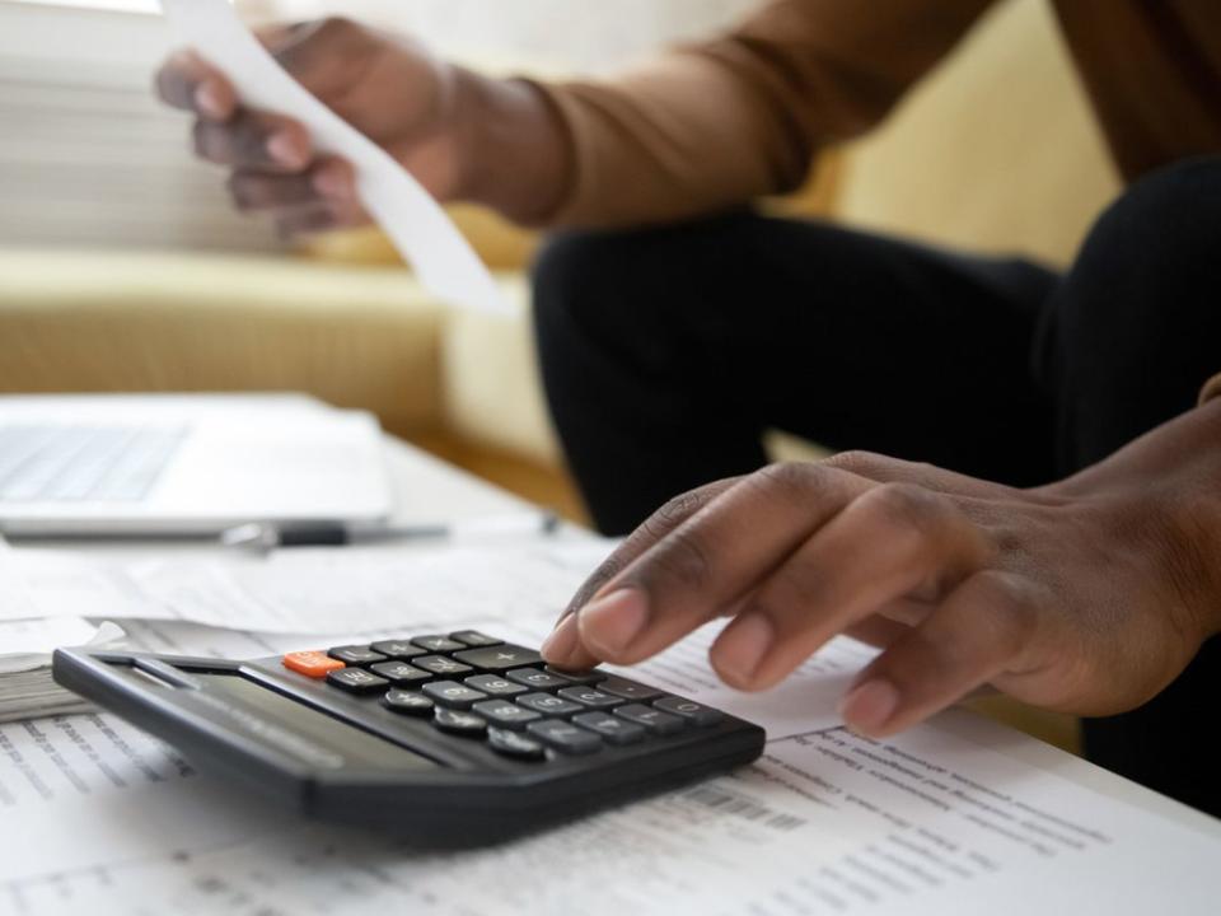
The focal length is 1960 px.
The span of the black pen near (383, 533) along its longest direction is 114 mm.
The direct distance between the black calculator near (420, 732) and the black pen near (383, 533) works out to 258 mm.
Judging from the image, the black calculator near (420, 732) is about 149 mm long.
